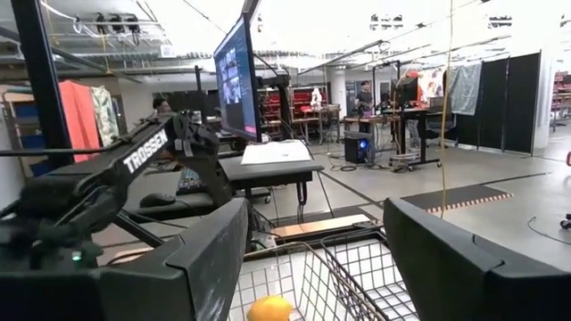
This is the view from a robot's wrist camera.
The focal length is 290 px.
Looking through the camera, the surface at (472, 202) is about 3.3m away.
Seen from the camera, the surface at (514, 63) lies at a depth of 5.0m.
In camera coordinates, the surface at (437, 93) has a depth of 5.4m.
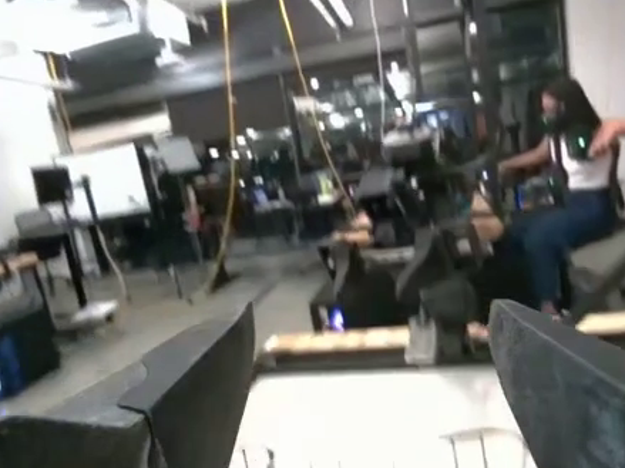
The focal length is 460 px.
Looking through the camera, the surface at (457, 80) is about 4.3m away.
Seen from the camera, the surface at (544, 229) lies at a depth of 2.2m.
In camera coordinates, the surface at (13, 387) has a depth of 3.0m.
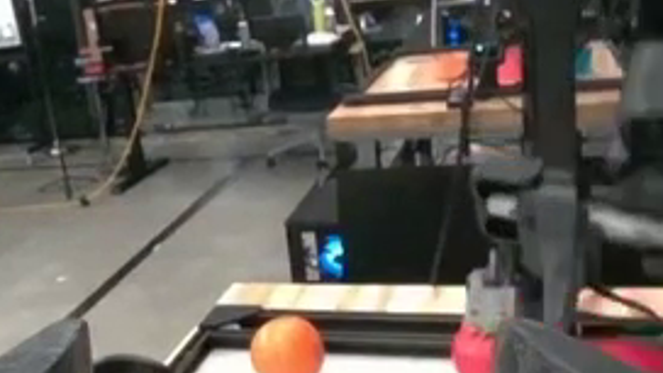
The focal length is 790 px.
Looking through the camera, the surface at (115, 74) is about 4.4m away.
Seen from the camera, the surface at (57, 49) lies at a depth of 4.8m.
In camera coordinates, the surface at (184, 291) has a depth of 3.1m.
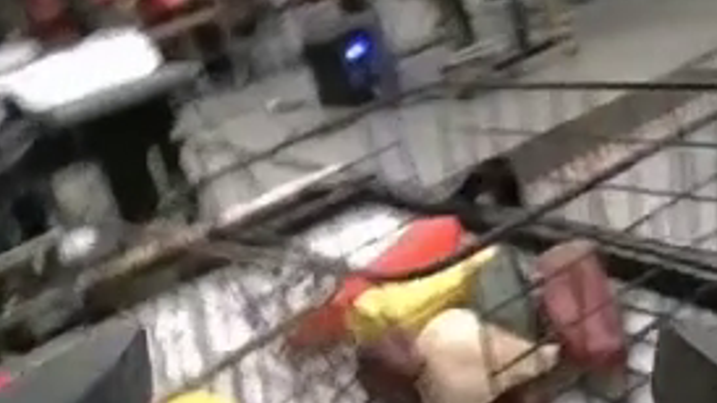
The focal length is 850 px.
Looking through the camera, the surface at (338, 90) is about 5.7m away.
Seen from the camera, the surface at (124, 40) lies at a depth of 1.4m.
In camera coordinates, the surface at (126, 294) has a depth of 0.7m.
